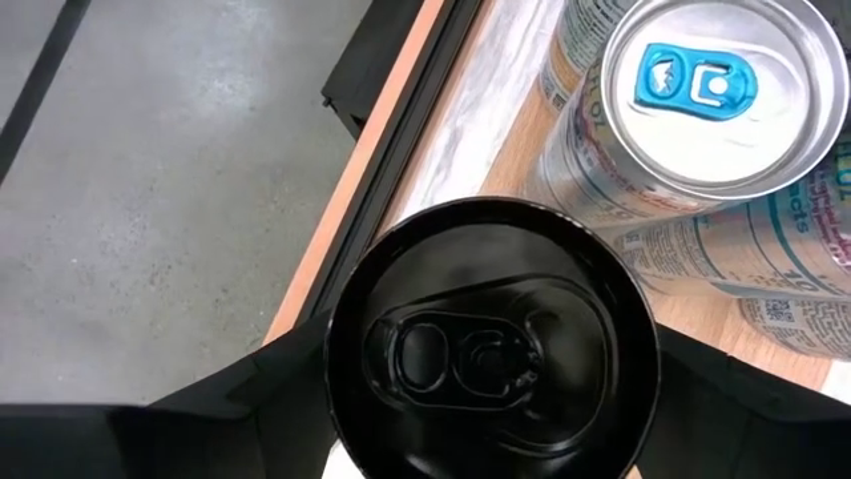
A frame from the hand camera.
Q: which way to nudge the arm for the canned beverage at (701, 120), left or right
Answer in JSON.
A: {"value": "right"}
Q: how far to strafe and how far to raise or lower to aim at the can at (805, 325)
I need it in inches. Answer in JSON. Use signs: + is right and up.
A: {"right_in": 5.7, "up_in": -1.4}
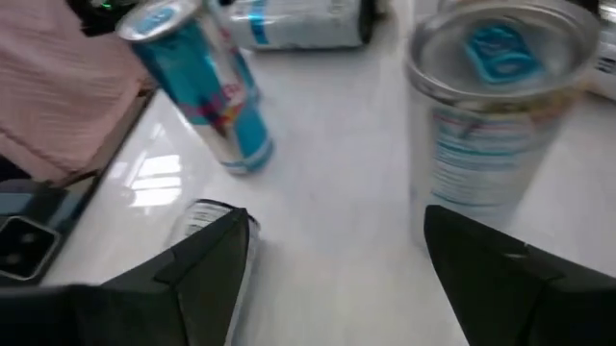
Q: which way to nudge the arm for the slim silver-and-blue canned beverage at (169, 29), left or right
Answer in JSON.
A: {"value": "left"}
